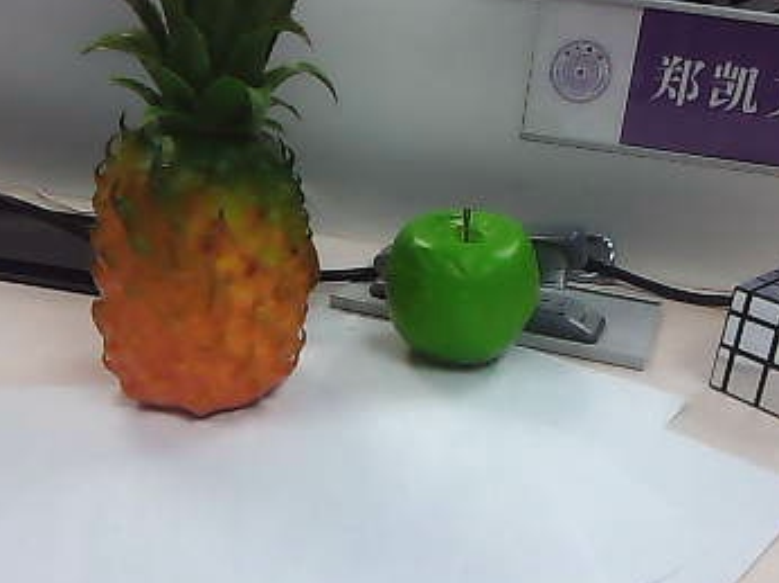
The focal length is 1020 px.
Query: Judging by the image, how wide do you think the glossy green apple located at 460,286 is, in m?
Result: ~0.075 m
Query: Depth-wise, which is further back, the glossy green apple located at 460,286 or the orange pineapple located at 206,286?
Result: the glossy green apple
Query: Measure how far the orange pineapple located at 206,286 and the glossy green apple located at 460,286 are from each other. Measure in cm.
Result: ~12.7 cm
